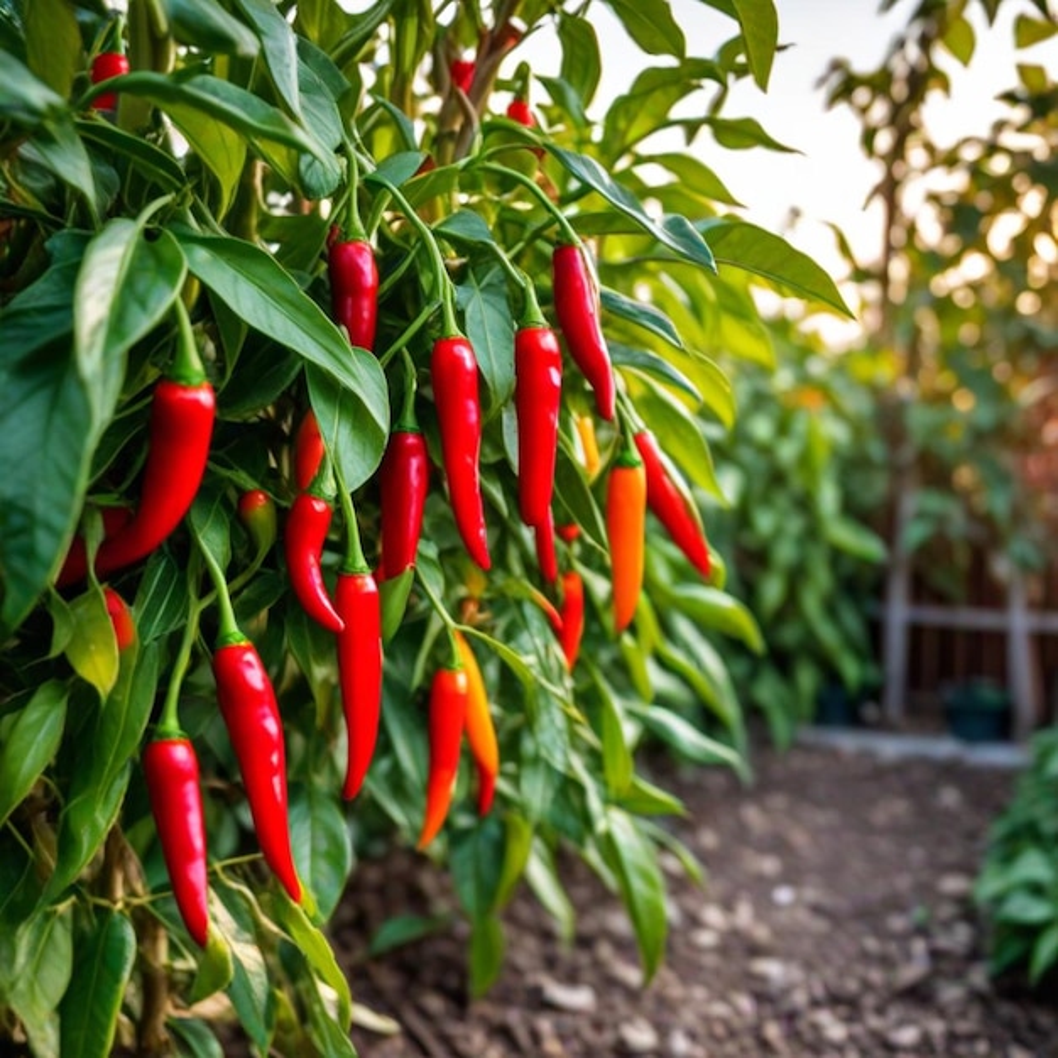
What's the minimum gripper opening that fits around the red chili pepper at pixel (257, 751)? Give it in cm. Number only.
1.7
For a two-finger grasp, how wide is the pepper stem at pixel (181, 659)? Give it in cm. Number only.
0.5
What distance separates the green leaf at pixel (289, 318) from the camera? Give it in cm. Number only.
59.1
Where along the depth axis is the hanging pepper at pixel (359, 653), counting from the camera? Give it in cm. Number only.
65.6
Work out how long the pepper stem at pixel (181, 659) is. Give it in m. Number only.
0.067
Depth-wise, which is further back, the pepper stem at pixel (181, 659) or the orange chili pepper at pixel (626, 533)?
orange chili pepper
